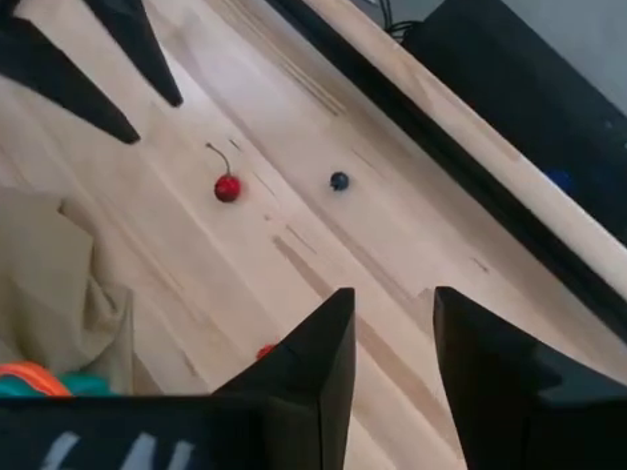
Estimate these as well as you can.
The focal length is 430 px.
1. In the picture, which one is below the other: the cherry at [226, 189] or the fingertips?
the fingertips
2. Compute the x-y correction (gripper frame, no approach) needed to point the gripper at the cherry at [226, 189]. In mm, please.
left: 123 millimetres, down: 40 millimetres
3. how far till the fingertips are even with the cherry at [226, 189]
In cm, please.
26.1 centimetres
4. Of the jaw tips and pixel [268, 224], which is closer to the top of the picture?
pixel [268, 224]
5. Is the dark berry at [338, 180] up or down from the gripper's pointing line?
down
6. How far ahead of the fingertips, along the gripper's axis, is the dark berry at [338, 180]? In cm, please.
23.7 centimetres
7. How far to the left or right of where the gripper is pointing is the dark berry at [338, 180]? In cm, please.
left: 2.6 centimetres
